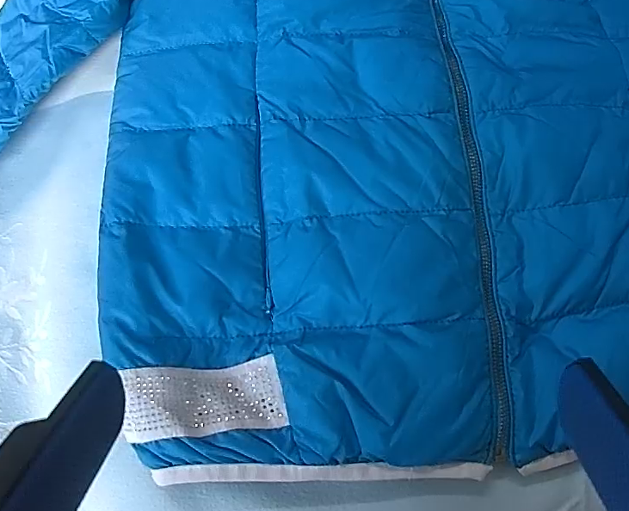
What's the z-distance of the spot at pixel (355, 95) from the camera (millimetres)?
I'd estimate 322 mm.
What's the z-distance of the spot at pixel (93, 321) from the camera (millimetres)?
I'd estimate 318 mm.
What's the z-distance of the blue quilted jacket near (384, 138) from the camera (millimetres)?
I'd estimate 313 mm.
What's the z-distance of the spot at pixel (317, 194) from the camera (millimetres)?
I'd estimate 307 mm.
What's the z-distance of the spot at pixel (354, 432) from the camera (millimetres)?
I'd estimate 269 mm.
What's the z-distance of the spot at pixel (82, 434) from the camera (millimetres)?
I'd estimate 96 mm.
